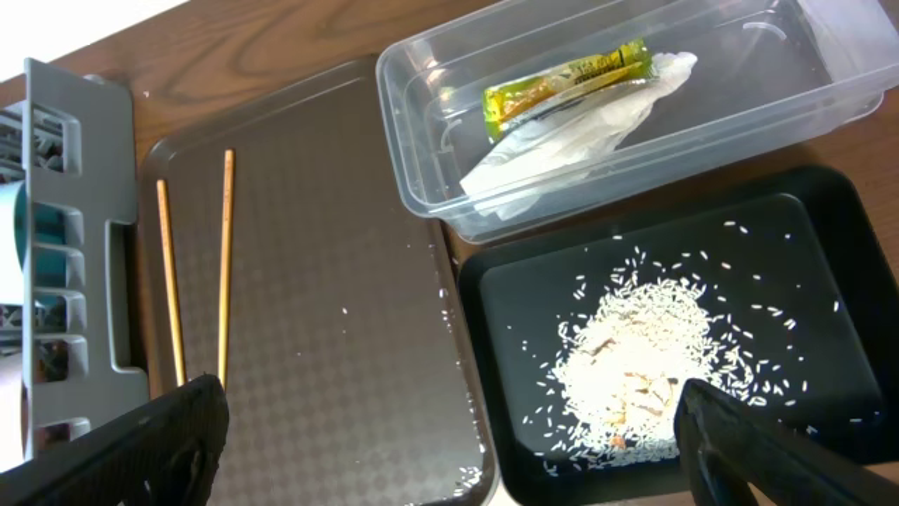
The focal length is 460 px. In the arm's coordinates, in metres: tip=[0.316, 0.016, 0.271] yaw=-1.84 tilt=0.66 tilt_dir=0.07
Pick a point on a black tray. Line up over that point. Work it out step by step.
Black tray: at (787, 226)
Going straight down, the gripper lands at: (534, 358)
Offset right in the image ≈ 0.186 m
Offset up in the image ≈ 0.097 m
Image right, in the arm's axes = (cos(yaw), sin(yaw)) = (cos(-1.84), sin(-1.84)) = (-0.266, -0.964)
Image up, in the arm's axes = (-sin(yaw), cos(yaw)) = (0.964, -0.266)
Move = offset right * image right + offset up * image up = 0.186 * (-0.266, -0.964) + 0.097 * (0.964, -0.266) = (0.044, -0.205) m
New position = tip + move = (0.316, 0.016) + (0.044, -0.205) = (0.360, -0.189) m
Distance to move = sqrt(0.044^2 + (-0.205)^2) = 0.210 m
Lined up already (within 0.02 m)? 0.210 >= 0.02, so no
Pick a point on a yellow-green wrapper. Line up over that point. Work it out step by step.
Yellow-green wrapper: at (562, 87)
Going straight down, the gripper lands at: (534, 358)
Offset right in the image ≈ 0.030 m
Offset up in the image ≈ 0.212 m
Image right, in the arm's axes = (cos(yaw), sin(yaw)) = (cos(-1.84), sin(-1.84)) = (-0.266, -0.964)
Image up, in the arm's axes = (-sin(yaw), cos(yaw)) = (0.964, -0.266)
Move = offset right * image right + offset up * image up = 0.030 * (-0.266, -0.964) + 0.212 * (0.964, -0.266) = (0.196, -0.085) m
New position = tip + move = (0.316, 0.016) + (0.196, -0.085) = (0.512, -0.069) m
Distance to move = sqrt(0.196^2 + (-0.085)^2) = 0.214 m
Lined up already (within 0.02 m)? 0.214 >= 0.02, so no
